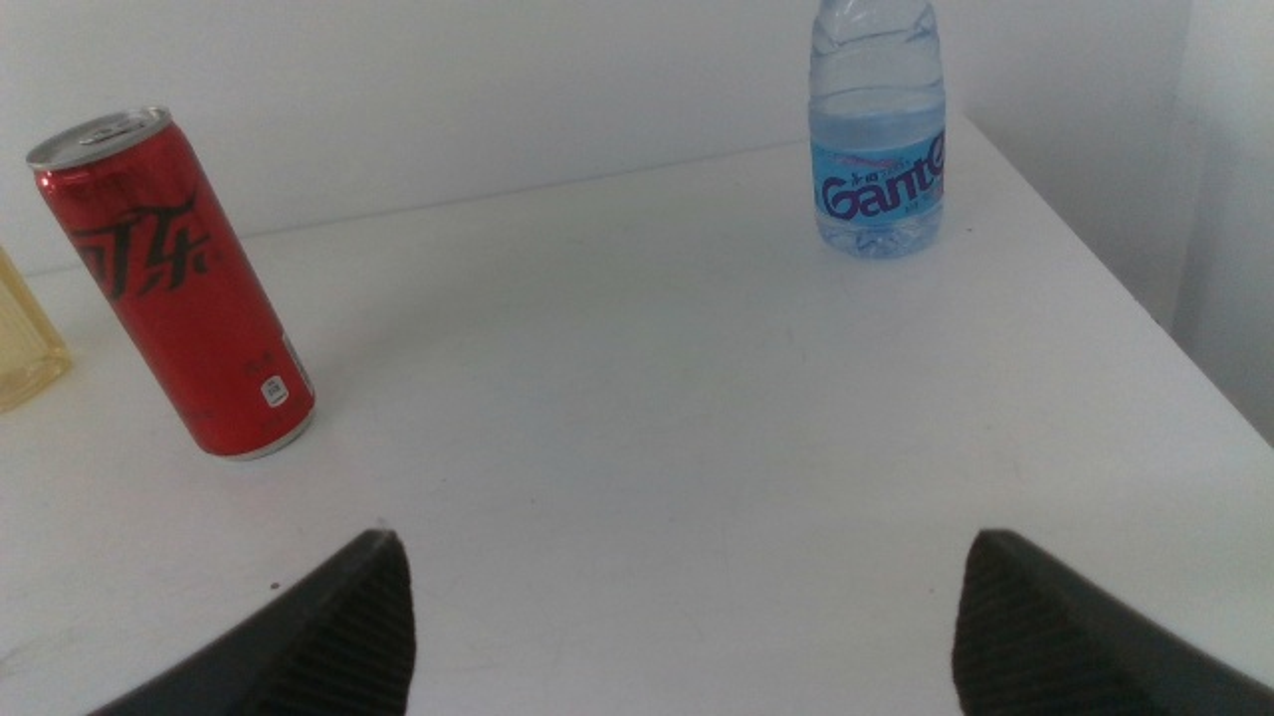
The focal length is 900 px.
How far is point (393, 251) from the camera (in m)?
0.570
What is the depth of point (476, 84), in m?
0.594
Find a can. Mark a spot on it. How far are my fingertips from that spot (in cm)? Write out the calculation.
Where the fingertips would meet: at (687, 595), depth ≈ 11.9 cm
Can: at (180, 279), depth ≈ 36.7 cm
Ahead = object depth - fingertip depth = 36.7 - 11.9 = 24.8 cm
Right of the fingertips ≈ -19.2 cm
Down from the fingertips ≈ -6.2 cm
Distance = √(ahead² + right² + down²) = √(24.8² + (-19.2)² + (-6.2)²) = 32.0 cm
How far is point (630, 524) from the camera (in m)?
0.335
